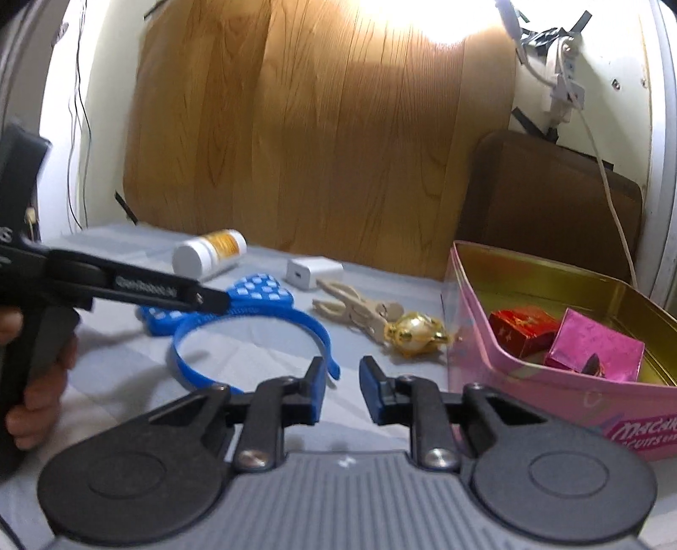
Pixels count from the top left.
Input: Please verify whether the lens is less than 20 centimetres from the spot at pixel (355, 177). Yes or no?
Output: No
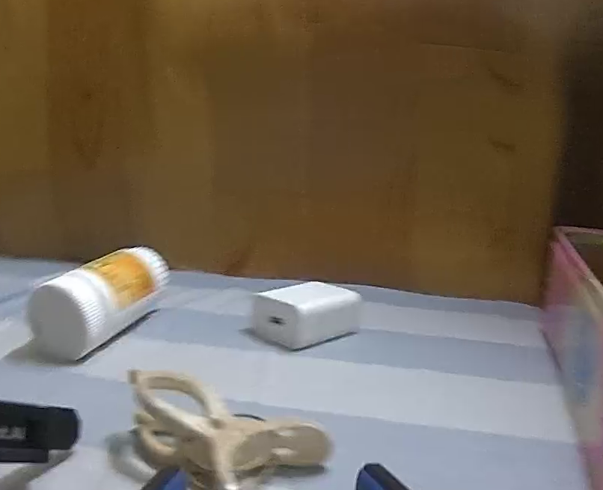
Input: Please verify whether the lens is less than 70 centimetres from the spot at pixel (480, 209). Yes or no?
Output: Yes
